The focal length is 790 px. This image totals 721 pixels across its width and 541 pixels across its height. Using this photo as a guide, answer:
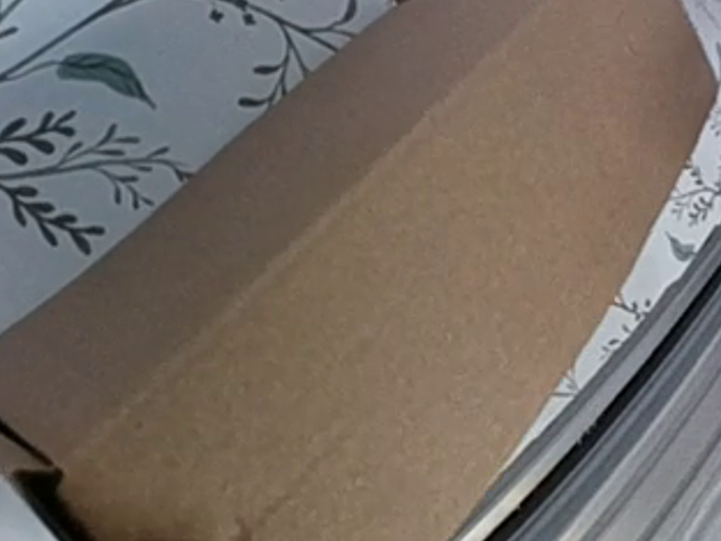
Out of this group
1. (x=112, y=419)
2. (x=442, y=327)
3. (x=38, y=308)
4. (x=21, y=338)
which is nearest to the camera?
(x=112, y=419)

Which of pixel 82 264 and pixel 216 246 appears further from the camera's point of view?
pixel 82 264

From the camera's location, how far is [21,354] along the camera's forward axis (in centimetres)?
14.0

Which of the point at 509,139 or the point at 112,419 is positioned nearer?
the point at 112,419

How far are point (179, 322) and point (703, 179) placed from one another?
0.328 meters

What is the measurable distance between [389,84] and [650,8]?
0.067 metres

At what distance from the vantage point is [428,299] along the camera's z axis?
11.9cm

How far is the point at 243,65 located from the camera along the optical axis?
21.2 centimetres

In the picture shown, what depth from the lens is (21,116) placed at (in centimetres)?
17.3

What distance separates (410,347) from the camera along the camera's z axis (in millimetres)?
116

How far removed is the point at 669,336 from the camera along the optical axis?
340mm

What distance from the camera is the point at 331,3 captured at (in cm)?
23.2

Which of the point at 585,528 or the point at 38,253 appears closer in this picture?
the point at 38,253

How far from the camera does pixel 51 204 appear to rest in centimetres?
17.7

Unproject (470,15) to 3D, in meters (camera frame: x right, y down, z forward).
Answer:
(0.025, -0.055, 0.165)

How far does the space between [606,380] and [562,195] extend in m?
0.190

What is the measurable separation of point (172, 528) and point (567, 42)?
0.112m

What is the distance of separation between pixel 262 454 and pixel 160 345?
2.0 centimetres

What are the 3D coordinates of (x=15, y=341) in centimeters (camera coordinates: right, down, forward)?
(-7.1, 1.6, 15.3)

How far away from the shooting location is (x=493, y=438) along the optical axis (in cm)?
12.5

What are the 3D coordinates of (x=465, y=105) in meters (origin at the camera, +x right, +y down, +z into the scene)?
(0.018, -0.027, 0.128)

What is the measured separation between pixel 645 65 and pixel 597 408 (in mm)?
177

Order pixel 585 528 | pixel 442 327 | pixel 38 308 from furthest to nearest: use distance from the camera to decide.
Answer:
pixel 585 528 > pixel 38 308 > pixel 442 327
